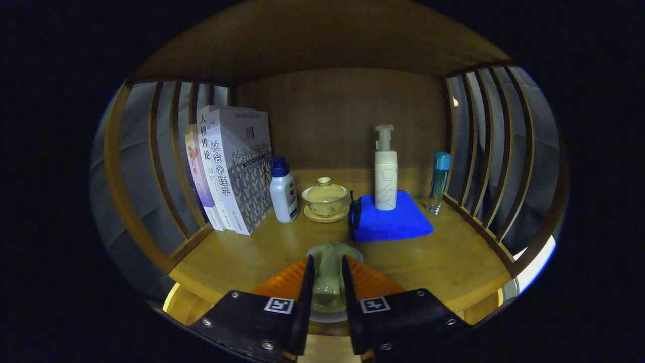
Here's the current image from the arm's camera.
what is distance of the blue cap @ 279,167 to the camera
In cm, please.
27.3 cm
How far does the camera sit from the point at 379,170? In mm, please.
290 mm
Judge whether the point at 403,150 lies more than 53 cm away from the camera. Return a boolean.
False
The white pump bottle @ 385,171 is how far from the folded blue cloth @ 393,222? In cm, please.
10.3 cm
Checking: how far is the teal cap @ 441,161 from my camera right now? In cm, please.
25.0 cm
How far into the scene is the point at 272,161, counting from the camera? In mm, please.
274 mm
